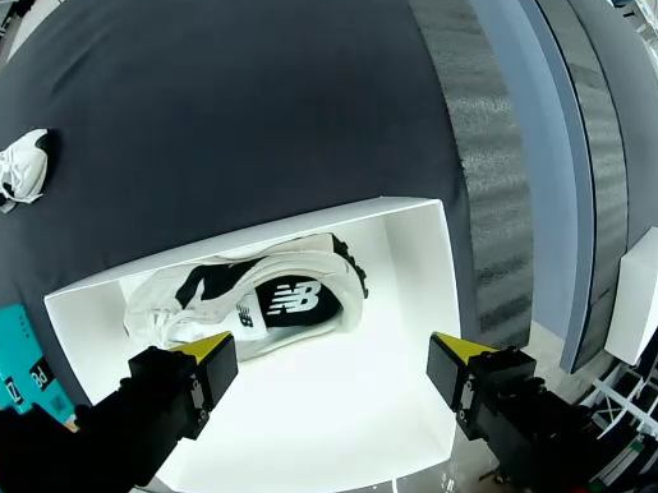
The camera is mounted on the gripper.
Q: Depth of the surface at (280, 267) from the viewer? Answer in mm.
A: 223 millimeters
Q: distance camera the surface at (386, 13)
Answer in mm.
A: 256 millimeters
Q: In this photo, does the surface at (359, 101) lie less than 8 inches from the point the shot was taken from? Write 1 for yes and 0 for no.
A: 0
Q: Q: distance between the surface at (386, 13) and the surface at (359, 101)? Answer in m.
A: 0.153 meters
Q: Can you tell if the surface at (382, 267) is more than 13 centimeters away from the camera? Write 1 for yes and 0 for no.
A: 1
